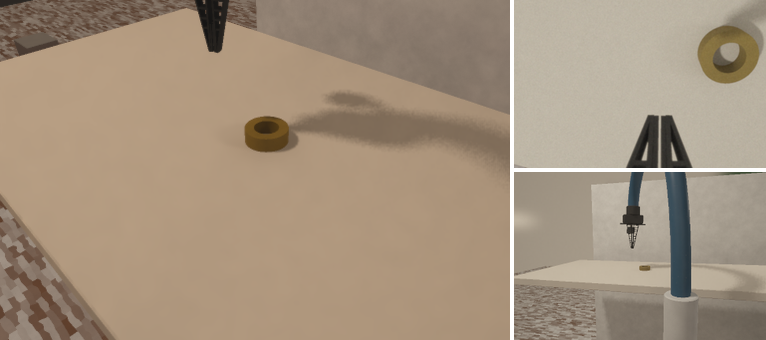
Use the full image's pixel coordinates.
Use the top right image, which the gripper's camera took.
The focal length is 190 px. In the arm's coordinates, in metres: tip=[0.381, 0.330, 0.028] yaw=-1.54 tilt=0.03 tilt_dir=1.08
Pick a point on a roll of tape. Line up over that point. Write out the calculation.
Roll of tape: pixel (737, 66)
Spot straight below the gripper: (663, 51)
Offset right in the picture ≈ 0.077 m
Offset up in the picture ≈ -0.010 m
Picture right, in the arm's axes = (cos(yaw), sin(yaw)) = (cos(-1.54), sin(-1.54)) = (0.031, -1.000)
Picture up, in the arm's axes = (-sin(yaw), cos(yaw)) = (1.000, 0.031)
Move = offset right × picture right + offset up × picture up = 0.077 × (0.031, -1.000) + (-0.010) × (1.000, 0.031) = (-0.008, -0.077) m
Target = tip + move = (0.381, 0.330) + (-0.008, -0.077) = (0.373, 0.253) m
Length of the move = √((-0.008)² + (-0.077)²) = 0.077 m
Lined up before the move (within 0.02 m)? 0.077 ≥ 0.02, so no
